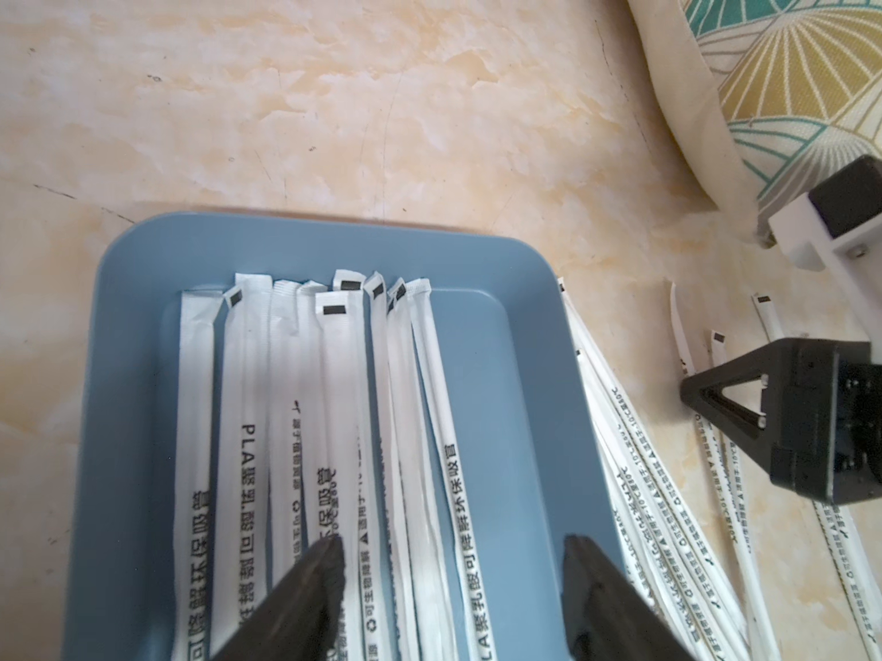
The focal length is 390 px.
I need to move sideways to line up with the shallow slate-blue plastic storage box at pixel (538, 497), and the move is 4.6 centimeters right.
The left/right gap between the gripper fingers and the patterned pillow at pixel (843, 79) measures 22.0 centimeters right.
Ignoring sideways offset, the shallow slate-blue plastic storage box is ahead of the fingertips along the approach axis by 7.9 centimeters.
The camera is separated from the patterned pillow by 21.4 centimeters.
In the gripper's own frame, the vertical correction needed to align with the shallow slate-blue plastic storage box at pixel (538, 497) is 6.8 centimeters down.
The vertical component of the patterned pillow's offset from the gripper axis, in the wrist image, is 11.2 centimeters up.
